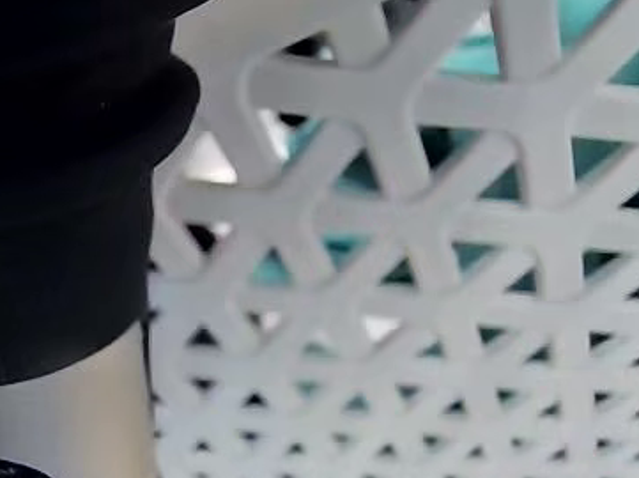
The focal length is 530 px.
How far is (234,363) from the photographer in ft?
0.42

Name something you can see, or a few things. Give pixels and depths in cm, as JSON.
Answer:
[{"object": "lattice wall", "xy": [505, 292], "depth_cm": 14.0}]

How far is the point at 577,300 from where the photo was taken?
5.82 inches

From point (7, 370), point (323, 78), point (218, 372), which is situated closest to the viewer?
point (7, 370)

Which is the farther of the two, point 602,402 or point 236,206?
point 602,402

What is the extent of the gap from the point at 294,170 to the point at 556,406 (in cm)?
11.5

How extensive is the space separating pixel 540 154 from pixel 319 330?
0.196ft

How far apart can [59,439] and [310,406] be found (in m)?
0.10

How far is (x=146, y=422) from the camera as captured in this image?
0.07 m

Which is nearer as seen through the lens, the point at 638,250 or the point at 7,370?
the point at 7,370

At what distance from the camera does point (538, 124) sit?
0.306 feet

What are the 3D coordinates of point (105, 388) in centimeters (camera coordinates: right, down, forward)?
(-2.2, 1.6, 5.6)

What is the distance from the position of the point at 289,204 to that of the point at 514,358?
87 millimetres

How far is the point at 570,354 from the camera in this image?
154 millimetres

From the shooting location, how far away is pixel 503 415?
0.16 metres

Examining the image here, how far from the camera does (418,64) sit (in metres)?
0.08

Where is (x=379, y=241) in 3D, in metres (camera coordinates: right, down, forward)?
(0.012, 0.000, 0.109)

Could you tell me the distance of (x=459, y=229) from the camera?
10.8 centimetres
